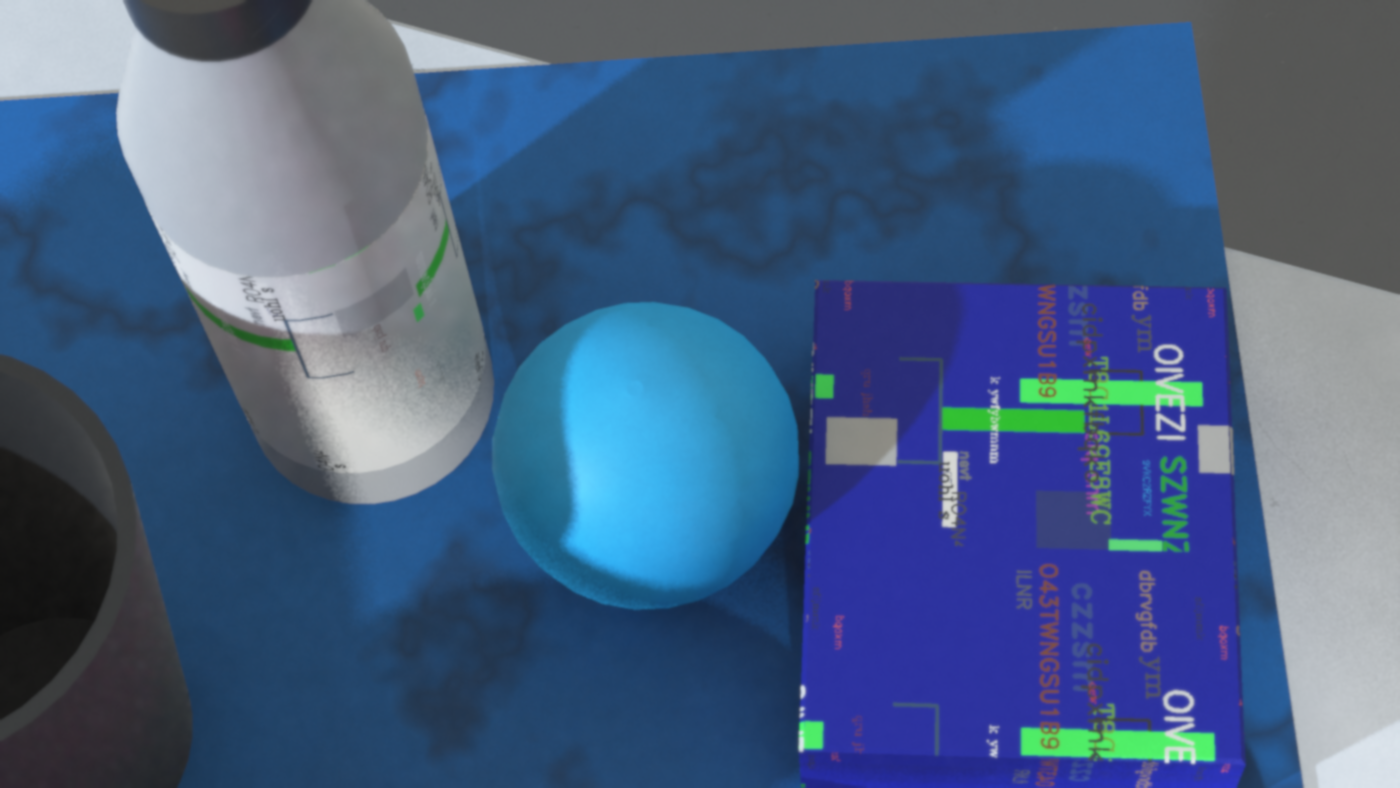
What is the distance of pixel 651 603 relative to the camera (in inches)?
19.55

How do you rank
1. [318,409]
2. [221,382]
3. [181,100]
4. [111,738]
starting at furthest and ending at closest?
[221,382], [318,409], [111,738], [181,100]

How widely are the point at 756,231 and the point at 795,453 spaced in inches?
2.91

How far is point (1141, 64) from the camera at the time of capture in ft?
1.872

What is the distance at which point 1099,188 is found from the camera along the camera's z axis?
1.832 ft

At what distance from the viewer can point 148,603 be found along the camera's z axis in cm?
45.1

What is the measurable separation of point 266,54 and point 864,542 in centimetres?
14.9

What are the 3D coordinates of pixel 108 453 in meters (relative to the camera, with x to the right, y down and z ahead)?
(-0.095, 0.010, 0.441)

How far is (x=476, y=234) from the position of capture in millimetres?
561

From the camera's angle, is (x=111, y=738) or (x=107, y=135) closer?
(x=111, y=738)

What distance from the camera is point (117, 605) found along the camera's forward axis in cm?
43.0

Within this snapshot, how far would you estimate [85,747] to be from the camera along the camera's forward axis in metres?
0.450

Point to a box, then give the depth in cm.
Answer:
(1020, 539), 49.7 cm

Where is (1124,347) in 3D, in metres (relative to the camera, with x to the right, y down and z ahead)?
(0.080, -0.009, 0.512)

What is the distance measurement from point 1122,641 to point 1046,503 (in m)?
0.030

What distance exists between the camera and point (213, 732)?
0.517 meters

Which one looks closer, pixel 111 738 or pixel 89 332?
pixel 111 738

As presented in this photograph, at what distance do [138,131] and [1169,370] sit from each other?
0.195 metres
